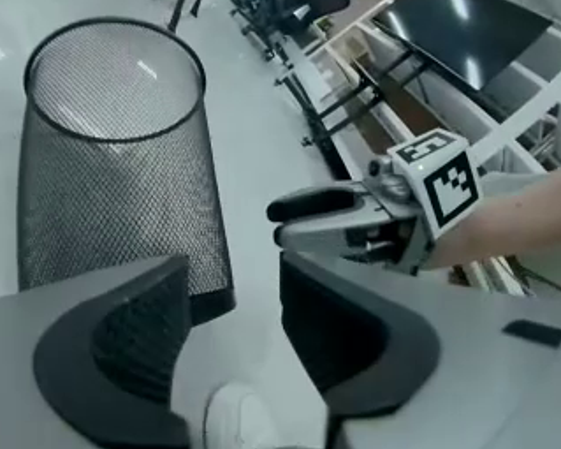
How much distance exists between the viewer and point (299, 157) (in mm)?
1411

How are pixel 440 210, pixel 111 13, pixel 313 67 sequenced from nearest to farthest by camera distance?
pixel 440 210 → pixel 111 13 → pixel 313 67

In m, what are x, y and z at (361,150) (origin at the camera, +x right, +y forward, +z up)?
(0.714, 2.232, 0.604)

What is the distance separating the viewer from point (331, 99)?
2983 mm

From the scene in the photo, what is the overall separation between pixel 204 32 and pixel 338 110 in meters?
1.57

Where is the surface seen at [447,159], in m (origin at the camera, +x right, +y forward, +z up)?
(0.138, 0.202, 0.044)

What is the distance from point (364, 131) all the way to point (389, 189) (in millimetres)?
2562

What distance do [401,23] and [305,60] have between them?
2.36 m

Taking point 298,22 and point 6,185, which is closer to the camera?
point 6,185

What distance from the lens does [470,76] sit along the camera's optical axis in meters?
1.20

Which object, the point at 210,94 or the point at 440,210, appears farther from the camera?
the point at 210,94

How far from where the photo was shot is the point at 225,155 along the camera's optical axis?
0.71m

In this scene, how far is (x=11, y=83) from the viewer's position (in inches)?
8.78

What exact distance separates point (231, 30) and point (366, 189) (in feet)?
6.59

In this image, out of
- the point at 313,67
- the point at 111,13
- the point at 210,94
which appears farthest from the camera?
the point at 313,67

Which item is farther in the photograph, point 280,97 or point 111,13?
point 280,97

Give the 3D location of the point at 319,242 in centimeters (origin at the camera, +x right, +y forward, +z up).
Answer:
(3.1, 22.7, -1.5)

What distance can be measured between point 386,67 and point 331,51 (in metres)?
0.88

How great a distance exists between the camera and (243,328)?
50.7cm

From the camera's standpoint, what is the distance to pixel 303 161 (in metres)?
1.44

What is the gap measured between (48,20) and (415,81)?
8.402ft

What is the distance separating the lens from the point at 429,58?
4.594 ft

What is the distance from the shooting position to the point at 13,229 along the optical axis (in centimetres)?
21.6
